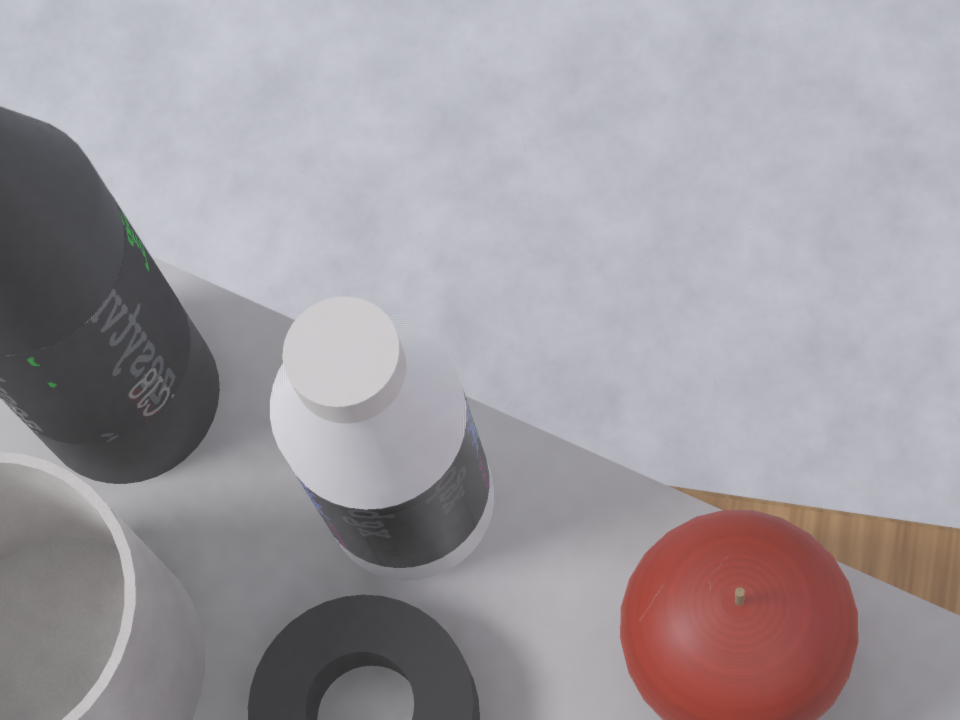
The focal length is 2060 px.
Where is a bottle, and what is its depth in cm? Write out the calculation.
Location: (382, 439)
Endpoints: (302, 484), (462, 388)
Apparent span = sqrt((462 - 302)**2 + (484 - 388)**2) = 187 px
Actual span ~ 5.0 cm
Distance from the camera = focal length * actual span / apparent span = 2060 * 5.0 / 187 = 55.1 cm
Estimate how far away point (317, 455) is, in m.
0.545
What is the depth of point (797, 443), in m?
1.526
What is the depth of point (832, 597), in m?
0.565
